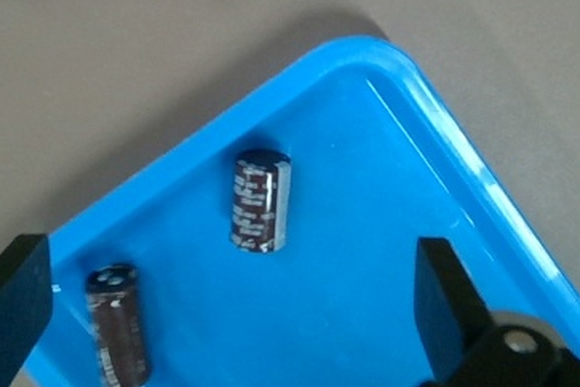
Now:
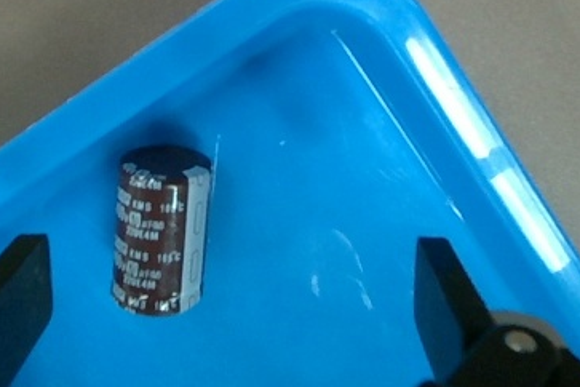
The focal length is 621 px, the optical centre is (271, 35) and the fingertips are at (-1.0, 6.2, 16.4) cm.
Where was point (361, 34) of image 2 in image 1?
[385, 84]
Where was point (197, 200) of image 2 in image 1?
[283, 182]
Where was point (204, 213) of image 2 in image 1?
[287, 190]
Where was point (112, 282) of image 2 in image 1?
[230, 233]
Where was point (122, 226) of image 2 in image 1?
[238, 198]
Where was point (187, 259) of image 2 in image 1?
[278, 218]
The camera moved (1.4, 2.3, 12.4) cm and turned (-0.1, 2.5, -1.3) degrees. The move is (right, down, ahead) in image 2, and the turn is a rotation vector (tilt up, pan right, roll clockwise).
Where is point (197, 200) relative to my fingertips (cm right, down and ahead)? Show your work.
Same point in image 1: (283, 182)
Lens distortion: small
Corrected for the turn = (283, 182) rotated by (0.1, -2.5, 1.3) degrees = (253, 181)
Disparity in x = 253 − 197 = 56 px
Pixels from centre = 253 − 271 = -18 px
Depth = (focal length × move right − pixels from centre × move ahead) / disparity = (621 × 1.4 − (-18) × 12.4) / 56 = (869.4 − (-223.2)) / 56 = 1092.6 / 56 = 19.5 cm
Right of the camera = (x − centre x) × depth / focal length = (197 − 271) × 19.5 / 621 = -2.3 cm
Down from the camera = (y − centre y) × depth / focal length = (200 − 35) × 19.5 / 621 = 5.2 cm
Offset = (right, down, depth) − fingertips = (-2.3, 5.2, 19.5) − (-1.0, 6.2, 16.4) = (-1.3, -1.0, 3.1) cm
Would closing now pinch that exact spot? no
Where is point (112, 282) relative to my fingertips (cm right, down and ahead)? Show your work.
Same point in image 1: (230, 233)
Lens distortion: small
Corrected for the turn = (230, 233) rotated by (0.1, -2.5, 1.3) degrees = (198, 231)
Disparity in x = 198 − 112 = 86 px
Pixels from centre = 198 − 271 = -73 px
Depth = (focal length × move right − pixels from centre × move ahead) / disparity = (621 × 1.4 − (-73) × 12.4) / 86 = (869.4 − (-905.2)) / 86 = 1774.6 / 86 = 20.6 cm
Right of the camera = (x − centre x) × depth / focal length = (112 − 271) × 20.6 / 621 = -5.3 cm
Down from the camera = (y − centre y) × depth / focal length = (282 − 35) × 20.6 / 621 = 8.2 cm
Offset = (right, down, depth) − fingertips = (-5.3, 8.2, 20.6) − (-1.0, 6.2, 16.4) = (-4.3, 2.0, 4.2) cm
Would closing now pinch that exact spot? no
